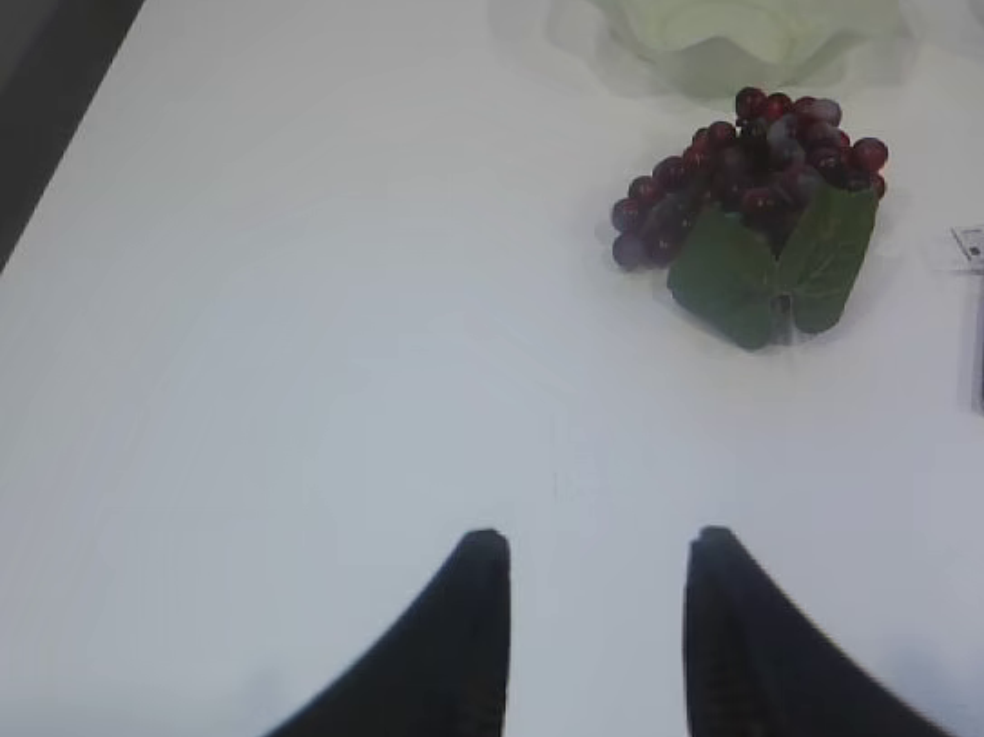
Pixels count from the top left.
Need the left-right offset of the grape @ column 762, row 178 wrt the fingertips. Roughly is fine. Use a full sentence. Relative to the jaws, the side-to-side position of the grape @ column 762, row 178 is 4 inches right.
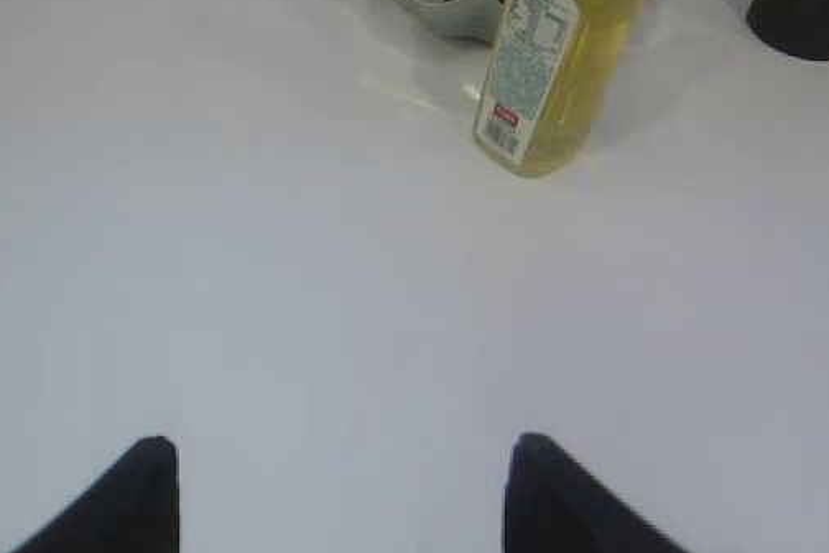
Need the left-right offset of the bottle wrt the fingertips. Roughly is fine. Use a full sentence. Relative to the jaws, the side-to-side position of the bottle is 4 inches right.
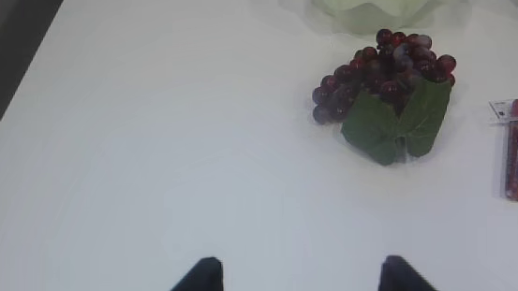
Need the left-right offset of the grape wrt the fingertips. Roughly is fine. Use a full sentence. Relative to the jaws, the side-to-side position of the grape is 4 inches right.
